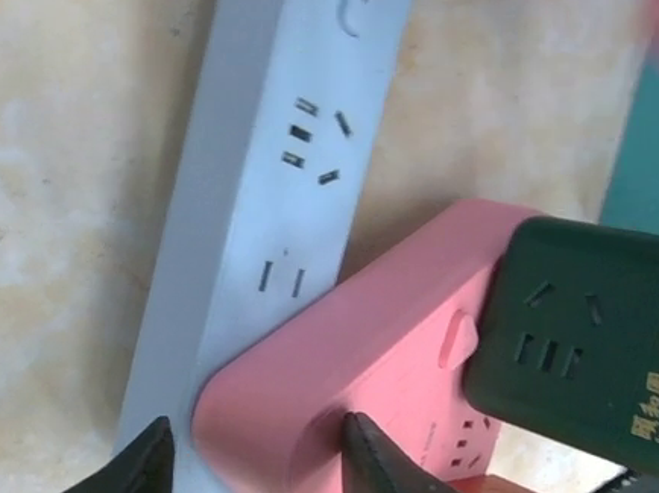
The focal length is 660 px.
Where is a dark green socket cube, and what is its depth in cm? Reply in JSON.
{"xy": [623, 310], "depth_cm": 16.0}
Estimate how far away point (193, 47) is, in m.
0.173
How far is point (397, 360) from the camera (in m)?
0.159
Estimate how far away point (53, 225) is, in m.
0.168
